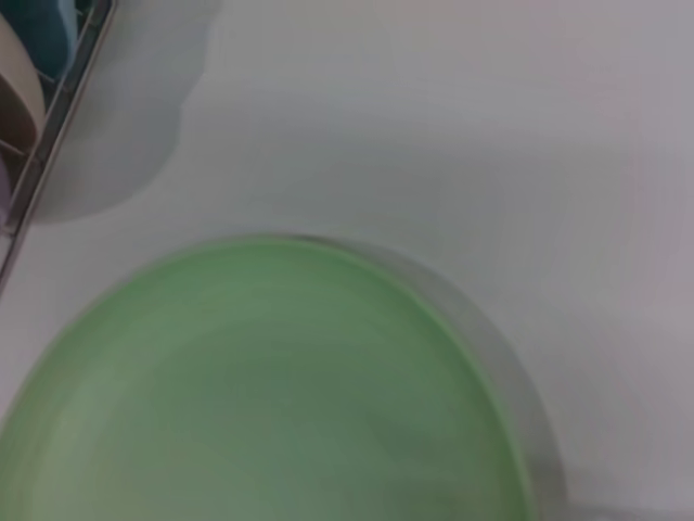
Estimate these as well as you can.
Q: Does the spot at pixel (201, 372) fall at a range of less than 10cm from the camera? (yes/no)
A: no
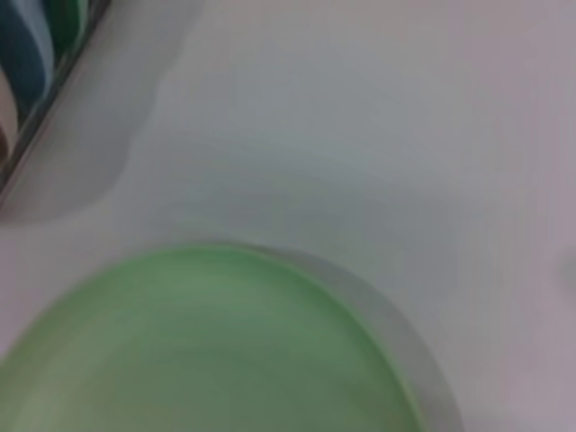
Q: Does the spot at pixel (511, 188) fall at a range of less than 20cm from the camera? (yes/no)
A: no
